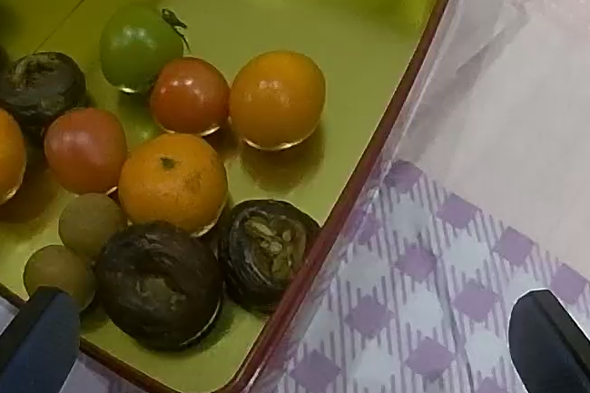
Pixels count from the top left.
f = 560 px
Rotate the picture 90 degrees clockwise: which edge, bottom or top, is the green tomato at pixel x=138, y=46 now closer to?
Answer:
top
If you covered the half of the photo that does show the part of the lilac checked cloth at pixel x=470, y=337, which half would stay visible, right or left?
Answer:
left
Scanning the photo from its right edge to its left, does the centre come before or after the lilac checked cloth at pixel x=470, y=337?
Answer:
after
